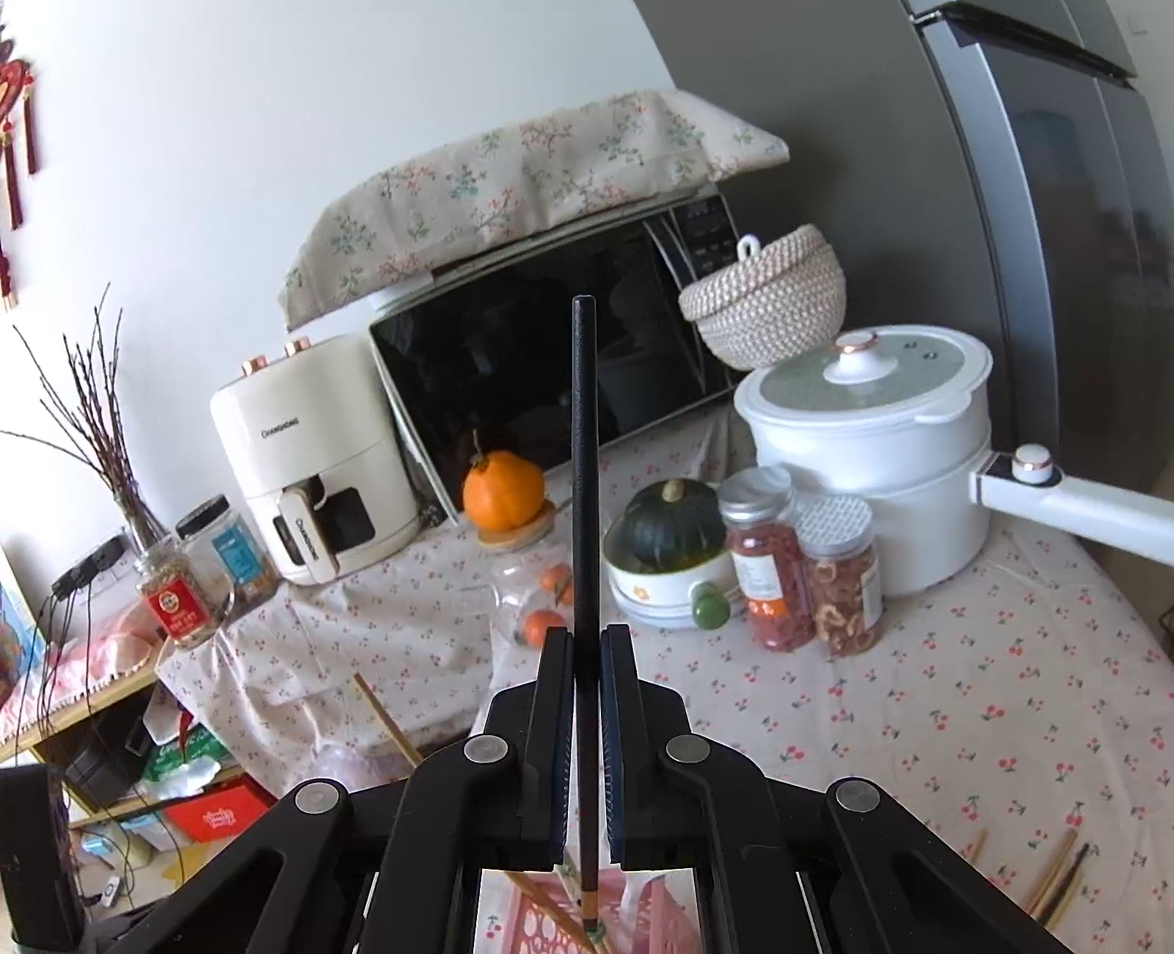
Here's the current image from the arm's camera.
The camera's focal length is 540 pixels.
**Question:** If the white pot seen at (x=882, y=415) were pushed a little toward the right edge of the frame, would it get farther from the centre?
**Answer:** yes

**Question:** A hand reaching in from which edge of the photo is more likely to knock the white pot seen at (x=882, y=415), right or left?
**Answer:** right

**Question:** Does the long handle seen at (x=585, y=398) fail to be farther from the lens than the squash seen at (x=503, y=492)?
**Answer:** yes

